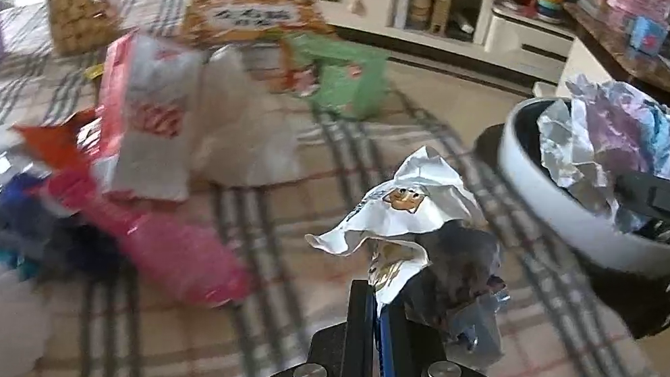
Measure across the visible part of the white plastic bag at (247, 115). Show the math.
Physical size ~ 6.7 cm
Edges: (247, 71), (247, 187)
Apparent size = 187 - 71 = 116 px
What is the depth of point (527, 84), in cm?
167.9
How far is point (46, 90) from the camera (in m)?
0.29
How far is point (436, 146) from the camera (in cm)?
28.7
